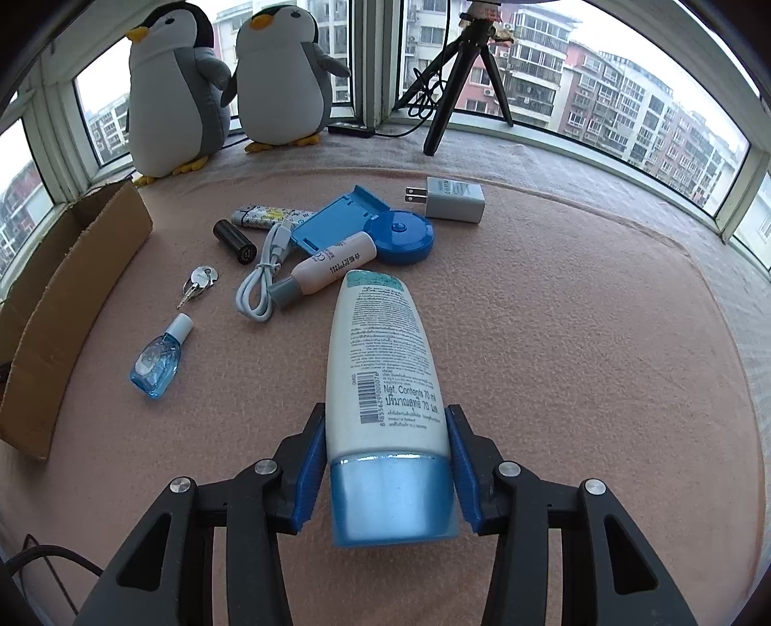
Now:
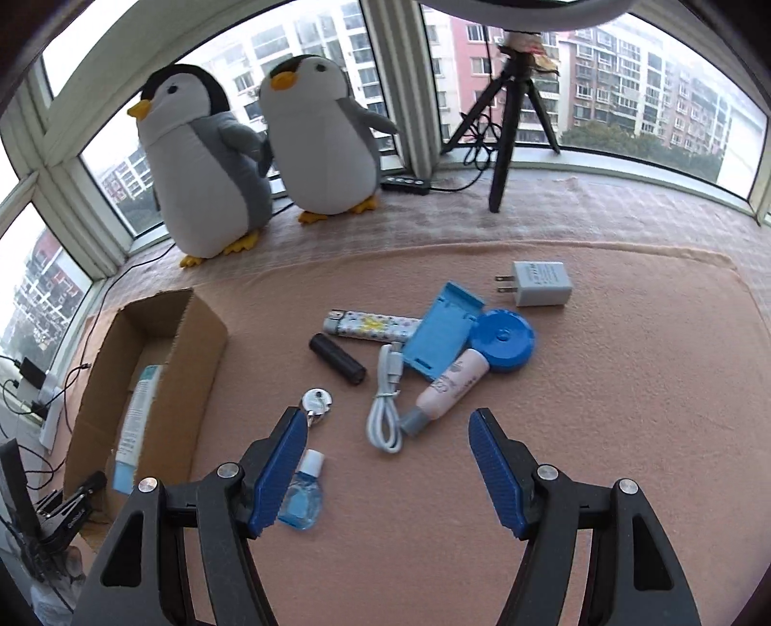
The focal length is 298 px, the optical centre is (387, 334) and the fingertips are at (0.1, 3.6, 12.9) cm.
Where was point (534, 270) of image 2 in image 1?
[447, 184]
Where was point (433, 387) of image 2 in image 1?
[311, 257]
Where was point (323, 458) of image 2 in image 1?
[191, 325]
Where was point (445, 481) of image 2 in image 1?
[305, 358]
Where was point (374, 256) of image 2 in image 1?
[298, 172]
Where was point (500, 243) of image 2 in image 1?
[423, 172]
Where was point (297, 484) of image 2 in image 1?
[159, 344]
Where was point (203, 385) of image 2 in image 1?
[114, 266]
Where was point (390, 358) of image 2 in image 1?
[276, 231]
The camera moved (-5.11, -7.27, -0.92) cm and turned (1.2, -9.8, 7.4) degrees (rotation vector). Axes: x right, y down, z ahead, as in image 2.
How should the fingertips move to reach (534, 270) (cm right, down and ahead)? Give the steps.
Same point in image 1: (447, 184)
Lens distortion: too large to triangulate
Depth by eye ≈ 21.9 cm
Right of the camera ≈ 12.1 cm
Down from the camera ≈ -5.2 cm
From the fingertips = (right, down, depth) − fingertips = (12.1, -5.2, 21.9) − (0.1, 3.6, 12.9) = (12.0, -8.8, 9.0) cm
Would closing now pinch that exact spot? no
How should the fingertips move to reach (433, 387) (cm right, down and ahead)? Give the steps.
Same point in image 1: (311, 257)
Lens distortion: small
Without the rotation = (311, 257) rotated by (-1.2, 9.8, -7.4) degrees = (355, 273)
Disparity in y = 273 − 387 = -114 px
Pixels from centre = 273 − 334 = -61 px
Depth = (focal length × move down − pixels from centre × move ahead) ÷ disparity = (298 × (-7.27) − (-61) × (-0.92)) ÷ (-114) = (-2166.46 − 56.12) ÷ (-114) = -2222.58 ÷ (-114) = 19.5 cm
Right of the camera = (x − centre x) × depth ÷ focal length = (433 − 387) × 19.5 ÷ 298 = 3.0 cm
Down from the camera = (y − centre y) × depth ÷ focal length = (387 − 334) × 19.5 ÷ 298 = 3.5 cm
From the fingertips = (right, down, depth) − fingertips = (3.0, 3.5, 19.5) − (0.1, 3.6, 12.9) = (2.9, -0.1, 6.6) cm
Would closing now pinch that exact spot? no
